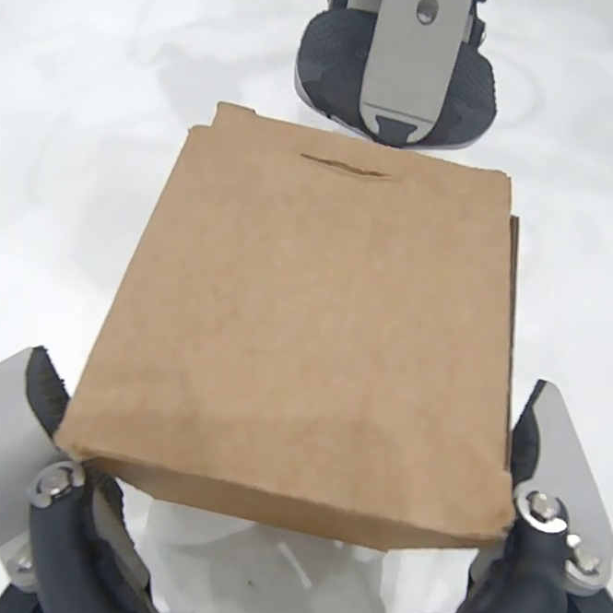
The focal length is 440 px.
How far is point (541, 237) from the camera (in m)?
0.212
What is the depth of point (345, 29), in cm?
13.9
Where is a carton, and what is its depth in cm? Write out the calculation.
Pixel: (306, 332)
Opposite edges: (122, 283), (510, 380)
Apparent span = √((510 - 122)² + (380 - 283)²) = 400 px
True span ≈ 8.4 cm
Depth = focal length · true span / apparent span = 440 · 8.4 / 400 = 9.2 cm
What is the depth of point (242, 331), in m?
0.088
